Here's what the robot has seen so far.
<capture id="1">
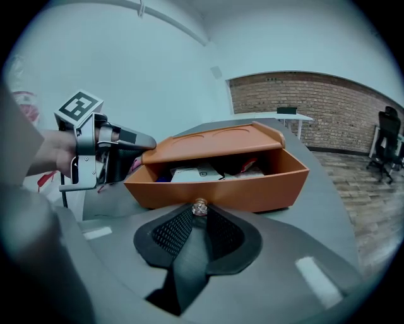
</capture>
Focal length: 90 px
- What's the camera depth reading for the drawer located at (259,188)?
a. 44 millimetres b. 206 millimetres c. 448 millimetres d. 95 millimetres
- d.
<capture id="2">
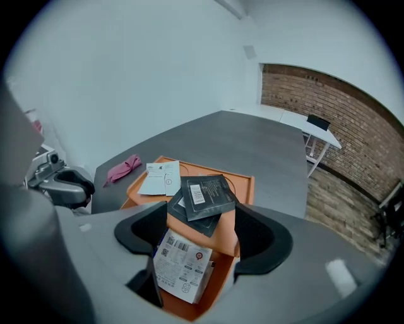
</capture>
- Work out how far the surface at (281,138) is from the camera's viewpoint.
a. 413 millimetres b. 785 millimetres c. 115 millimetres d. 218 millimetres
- a.
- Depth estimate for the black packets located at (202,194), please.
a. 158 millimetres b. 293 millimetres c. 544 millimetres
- a.
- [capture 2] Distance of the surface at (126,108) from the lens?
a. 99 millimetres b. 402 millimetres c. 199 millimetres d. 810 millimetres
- b.
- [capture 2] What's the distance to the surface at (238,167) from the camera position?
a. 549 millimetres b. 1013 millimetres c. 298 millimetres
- c.
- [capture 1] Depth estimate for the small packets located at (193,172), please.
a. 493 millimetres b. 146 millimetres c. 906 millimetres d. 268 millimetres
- b.
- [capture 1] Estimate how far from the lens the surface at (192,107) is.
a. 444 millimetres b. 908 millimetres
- b.
